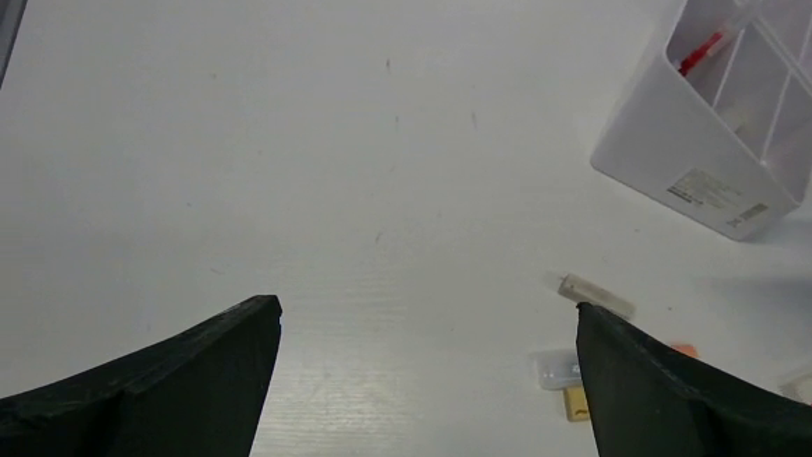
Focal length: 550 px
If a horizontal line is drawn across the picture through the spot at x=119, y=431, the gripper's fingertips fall above it.
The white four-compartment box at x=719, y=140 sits 299 millimetres from the gripper's fingertips.
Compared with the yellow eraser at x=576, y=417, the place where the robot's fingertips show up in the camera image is higher.
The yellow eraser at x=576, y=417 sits 259 millimetres from the gripper's fingertips.
